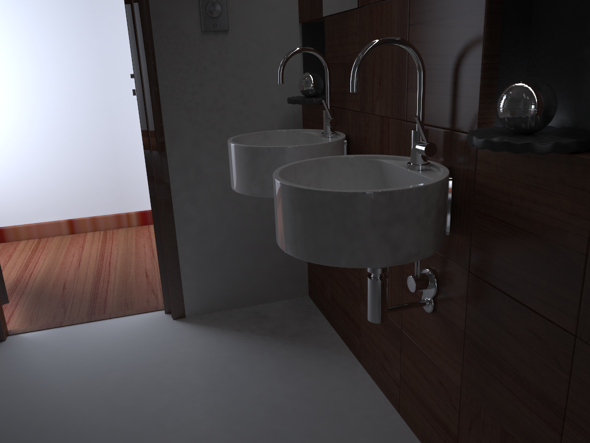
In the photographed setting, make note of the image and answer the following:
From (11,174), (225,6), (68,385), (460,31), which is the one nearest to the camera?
(460,31)

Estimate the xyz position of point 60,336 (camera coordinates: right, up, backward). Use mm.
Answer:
(-1039, -510, -2267)

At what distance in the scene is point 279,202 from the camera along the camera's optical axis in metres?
1.16

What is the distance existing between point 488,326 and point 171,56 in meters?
1.58

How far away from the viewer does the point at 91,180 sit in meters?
3.60

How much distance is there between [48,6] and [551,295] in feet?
11.2

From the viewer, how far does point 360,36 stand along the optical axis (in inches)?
63.0

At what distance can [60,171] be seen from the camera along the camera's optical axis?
3527mm

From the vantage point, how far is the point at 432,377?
1.43 metres

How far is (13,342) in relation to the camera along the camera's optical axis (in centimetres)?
223

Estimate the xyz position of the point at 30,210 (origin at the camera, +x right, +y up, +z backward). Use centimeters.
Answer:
(-183, 8, -354)

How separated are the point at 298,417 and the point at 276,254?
897 millimetres

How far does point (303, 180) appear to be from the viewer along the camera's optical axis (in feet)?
4.51

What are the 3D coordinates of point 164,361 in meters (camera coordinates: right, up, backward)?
(-0.52, -0.56, -2.04)

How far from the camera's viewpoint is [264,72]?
2.18 metres

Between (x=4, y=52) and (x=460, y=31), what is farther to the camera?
(x=4, y=52)

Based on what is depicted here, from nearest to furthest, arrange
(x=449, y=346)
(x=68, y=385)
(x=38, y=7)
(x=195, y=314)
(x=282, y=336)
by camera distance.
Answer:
(x=449, y=346), (x=68, y=385), (x=282, y=336), (x=195, y=314), (x=38, y=7)

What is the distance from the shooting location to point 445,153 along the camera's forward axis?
123 centimetres

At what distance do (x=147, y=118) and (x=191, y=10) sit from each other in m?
0.46

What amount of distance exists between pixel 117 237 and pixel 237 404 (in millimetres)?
2108

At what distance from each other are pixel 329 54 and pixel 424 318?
40.0 inches

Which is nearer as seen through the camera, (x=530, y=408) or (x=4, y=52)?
(x=530, y=408)

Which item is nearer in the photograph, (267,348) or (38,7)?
(267,348)
